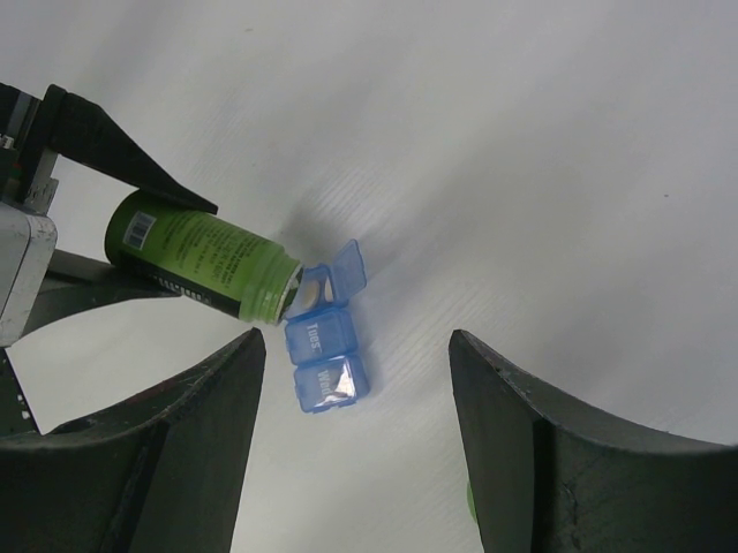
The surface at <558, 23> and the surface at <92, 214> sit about 15.8 inches from each other.
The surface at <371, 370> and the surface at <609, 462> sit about 9.0 inches from each other.
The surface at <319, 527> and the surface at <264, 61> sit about 13.1 inches from each other.
